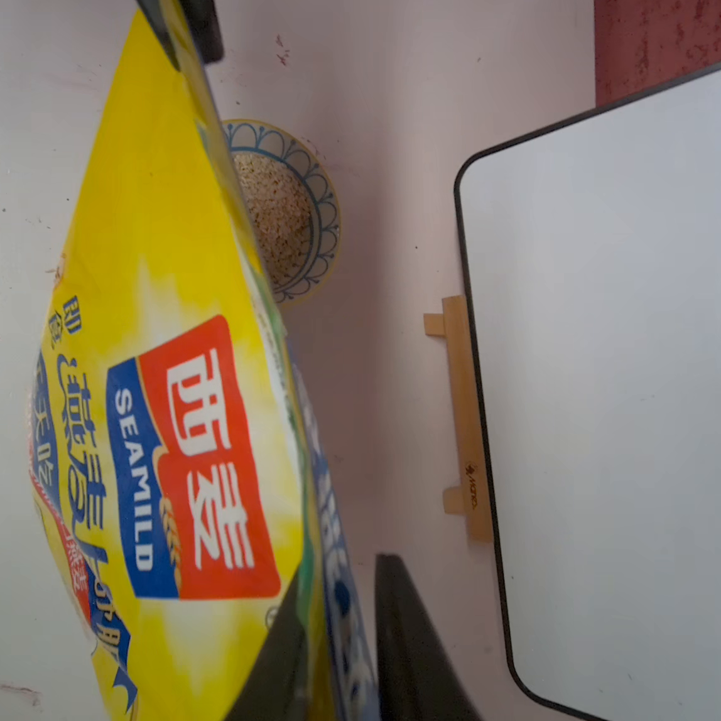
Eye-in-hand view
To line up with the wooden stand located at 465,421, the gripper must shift right.
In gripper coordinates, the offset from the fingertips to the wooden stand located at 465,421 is 9.7 cm to the right, 12.5 cm down and 22.6 cm forward.
